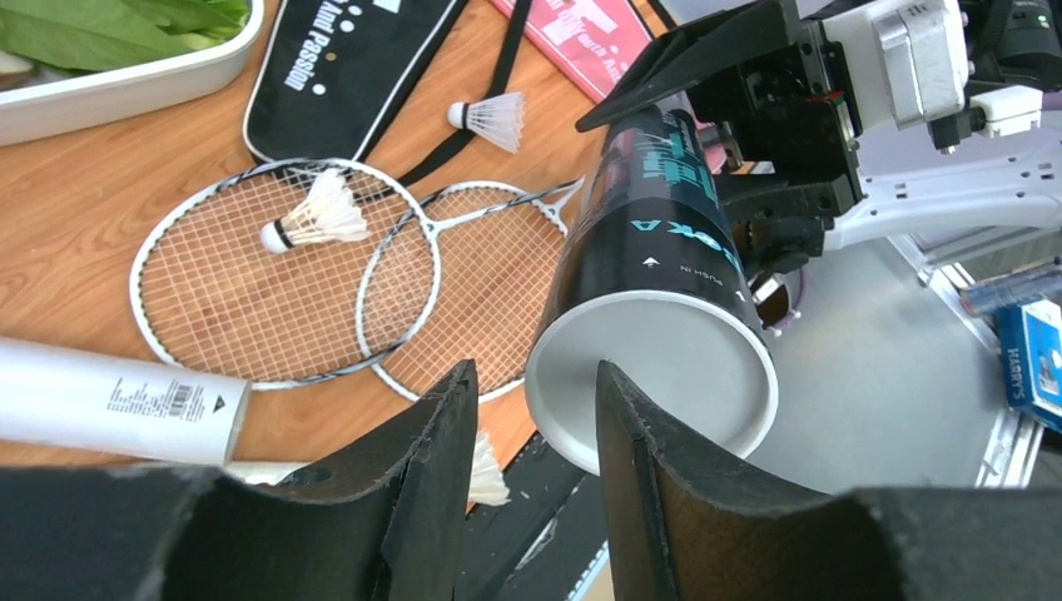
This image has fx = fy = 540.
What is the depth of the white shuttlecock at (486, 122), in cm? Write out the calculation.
Real span ≈ 7.6 cm
Edges: (450, 122), (522, 122)
Span in pixels = 522 − 450 = 72 px
Depth = focal length × real span ÷ span in pixels = 540 × 7.6 ÷ 72 = 57.0 cm
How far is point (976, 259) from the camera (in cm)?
82.0
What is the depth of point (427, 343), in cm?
50.7
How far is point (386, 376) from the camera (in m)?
0.483
